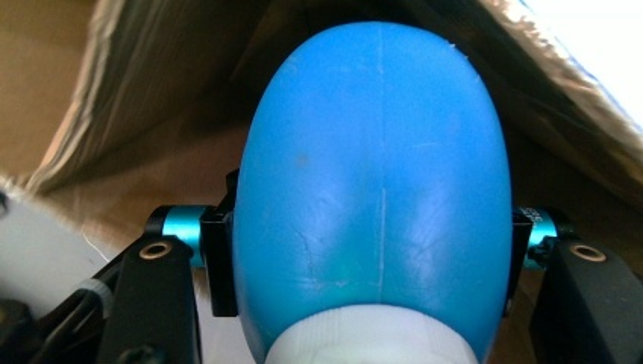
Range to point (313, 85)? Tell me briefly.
Depth: 73 millimeters.
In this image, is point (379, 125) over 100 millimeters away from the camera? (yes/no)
no
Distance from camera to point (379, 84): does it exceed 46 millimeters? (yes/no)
yes
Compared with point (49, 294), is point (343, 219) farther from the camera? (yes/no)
no
